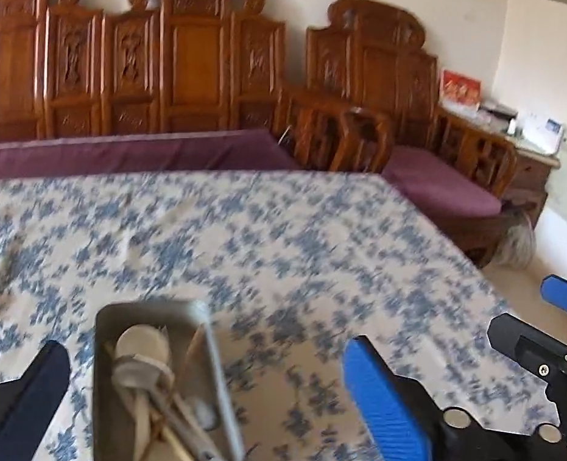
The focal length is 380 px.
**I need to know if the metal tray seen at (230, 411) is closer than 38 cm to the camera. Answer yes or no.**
yes

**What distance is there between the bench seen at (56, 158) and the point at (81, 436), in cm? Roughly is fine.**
Close to 103 cm.

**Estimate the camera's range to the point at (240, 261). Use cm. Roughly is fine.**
56 cm or so.

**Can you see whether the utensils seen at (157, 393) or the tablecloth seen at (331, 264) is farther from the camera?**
Farther: the tablecloth

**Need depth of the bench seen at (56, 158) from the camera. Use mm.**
1035 mm or so.

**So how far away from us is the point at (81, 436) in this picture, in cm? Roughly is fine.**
The depth is 28 cm.

